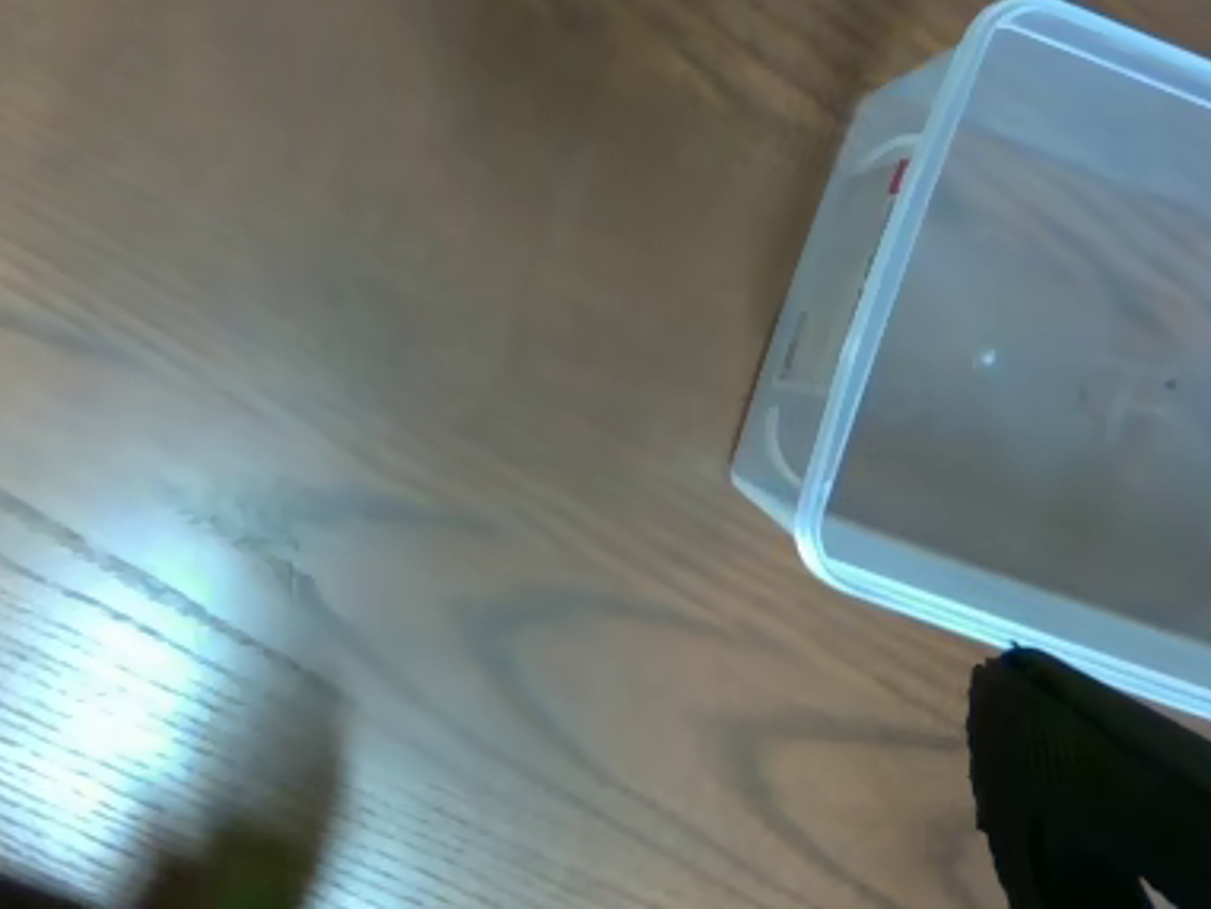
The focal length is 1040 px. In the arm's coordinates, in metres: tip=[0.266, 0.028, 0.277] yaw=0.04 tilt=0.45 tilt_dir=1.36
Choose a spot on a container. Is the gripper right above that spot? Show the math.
Container: at (1114, 446)
Where the gripper would land: (377, 417)
Gap right in the image ≈ 0.296 m
Gap up in the image ≈ -0.012 m
Image right, in the arm's axes = (cos(yaw), sin(yaw)) = (cos(0.04), sin(0.04)) = (0.999, 0.040)
Image up, in the arm's axes = (-sin(yaw), cos(yaw)) = (-0.040, 0.999)
Move = gap right * image right + gap up * image up = 0.296 * (0.999, 0.040) + (-0.012) * (-0.040, 0.999) = (0.296, 0.000) m
New position = tip + move = (0.266, 0.028) + (0.296, 0.000) = (0.562, 0.028) m
Distance to move = sqrt(0.296^2 + 0.000^2) = 0.296 m
Lined up (within 0.02 m)? 0.296 >= 0.02, so no
